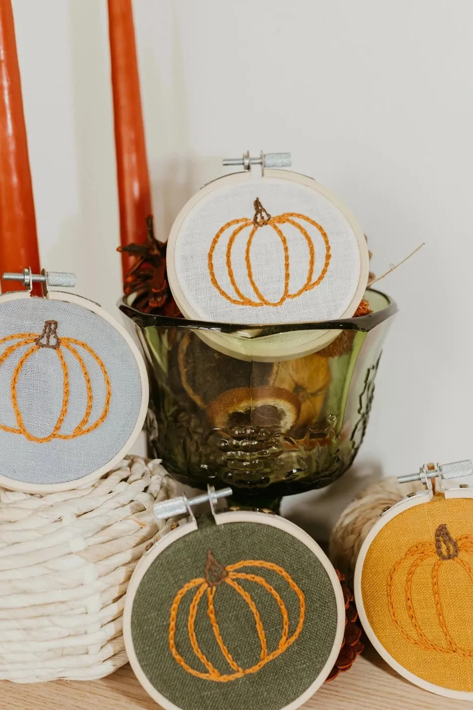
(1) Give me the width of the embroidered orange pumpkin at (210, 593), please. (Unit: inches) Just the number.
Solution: 2.6
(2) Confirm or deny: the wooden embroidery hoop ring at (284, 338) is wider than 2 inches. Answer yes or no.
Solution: Yes.
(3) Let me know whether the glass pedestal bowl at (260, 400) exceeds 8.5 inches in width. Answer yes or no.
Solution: No.
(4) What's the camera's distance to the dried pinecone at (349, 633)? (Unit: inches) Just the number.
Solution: 19.0
